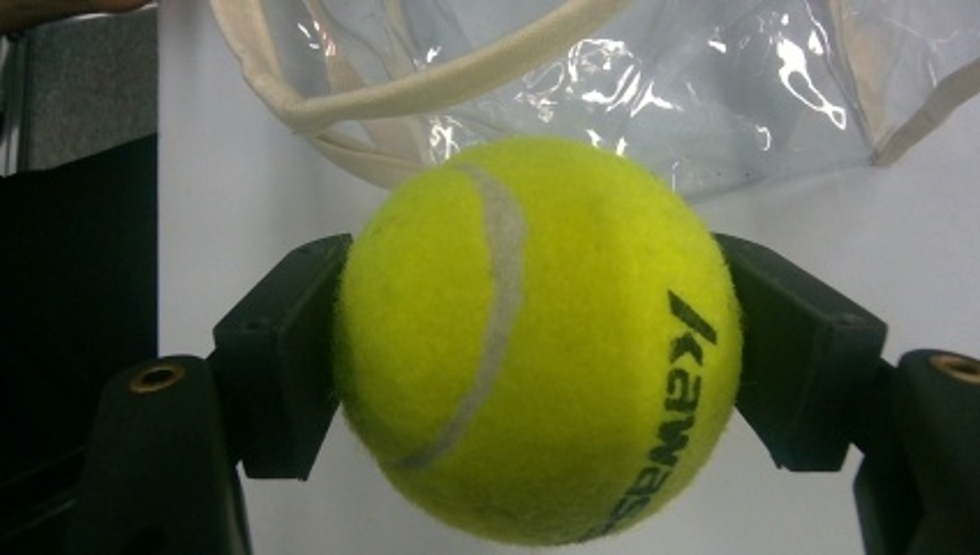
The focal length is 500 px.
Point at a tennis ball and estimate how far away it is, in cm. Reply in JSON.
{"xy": [539, 331], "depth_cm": 6.6}
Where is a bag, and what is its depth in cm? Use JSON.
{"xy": [740, 91], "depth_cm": 27.4}
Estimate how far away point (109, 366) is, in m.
0.37
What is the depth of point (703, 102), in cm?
27.4
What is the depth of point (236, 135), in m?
0.29
